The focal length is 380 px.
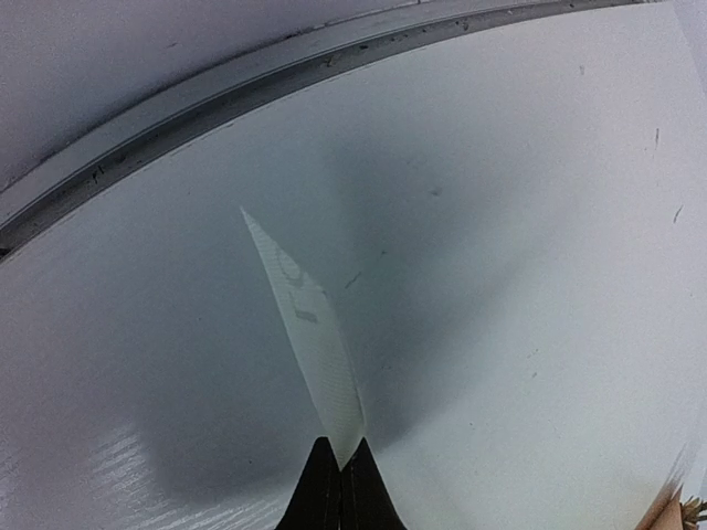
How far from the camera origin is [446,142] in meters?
0.119

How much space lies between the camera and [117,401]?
0.288 ft

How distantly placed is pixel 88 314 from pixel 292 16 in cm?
10.8

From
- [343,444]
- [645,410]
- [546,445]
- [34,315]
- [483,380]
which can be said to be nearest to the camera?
[34,315]

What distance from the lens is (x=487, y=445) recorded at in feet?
0.450

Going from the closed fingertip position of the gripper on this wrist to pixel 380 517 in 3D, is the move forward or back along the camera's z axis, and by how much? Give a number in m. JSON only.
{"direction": "back", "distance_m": 0.037}

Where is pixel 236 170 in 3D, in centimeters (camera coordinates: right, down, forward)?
(-2.9, -2.3, 9.6)

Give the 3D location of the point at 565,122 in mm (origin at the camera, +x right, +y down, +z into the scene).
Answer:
(100, -61, 142)

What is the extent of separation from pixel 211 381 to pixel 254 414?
0.017 m

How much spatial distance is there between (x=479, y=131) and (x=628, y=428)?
9.12 inches

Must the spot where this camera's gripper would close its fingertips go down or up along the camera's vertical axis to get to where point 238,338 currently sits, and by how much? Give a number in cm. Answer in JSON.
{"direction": "up", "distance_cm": 3.0}

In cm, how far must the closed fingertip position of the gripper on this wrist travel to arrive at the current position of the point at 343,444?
1.9

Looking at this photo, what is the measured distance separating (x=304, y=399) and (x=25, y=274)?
8.9cm

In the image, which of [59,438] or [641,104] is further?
[641,104]

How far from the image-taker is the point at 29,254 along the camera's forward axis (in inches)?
3.03

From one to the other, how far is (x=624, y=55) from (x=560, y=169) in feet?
0.405

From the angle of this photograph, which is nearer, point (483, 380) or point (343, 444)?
point (343, 444)

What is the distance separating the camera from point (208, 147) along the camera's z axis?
9.3 centimetres

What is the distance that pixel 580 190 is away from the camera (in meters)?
0.148

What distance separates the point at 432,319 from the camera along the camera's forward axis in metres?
0.121

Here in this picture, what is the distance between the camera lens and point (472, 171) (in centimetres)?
12.4

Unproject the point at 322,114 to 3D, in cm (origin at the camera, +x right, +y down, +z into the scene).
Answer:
(-0.6, -4.2, 10.4)

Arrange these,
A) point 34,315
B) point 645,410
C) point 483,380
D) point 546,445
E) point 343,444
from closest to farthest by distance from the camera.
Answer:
point 34,315 → point 343,444 → point 483,380 → point 546,445 → point 645,410

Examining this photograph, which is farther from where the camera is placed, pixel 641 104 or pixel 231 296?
pixel 641 104

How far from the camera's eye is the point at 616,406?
17.9cm

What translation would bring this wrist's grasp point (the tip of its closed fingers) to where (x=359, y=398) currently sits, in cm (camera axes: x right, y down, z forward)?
(0.5, -0.7, 2.0)

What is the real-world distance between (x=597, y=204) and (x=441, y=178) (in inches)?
3.82
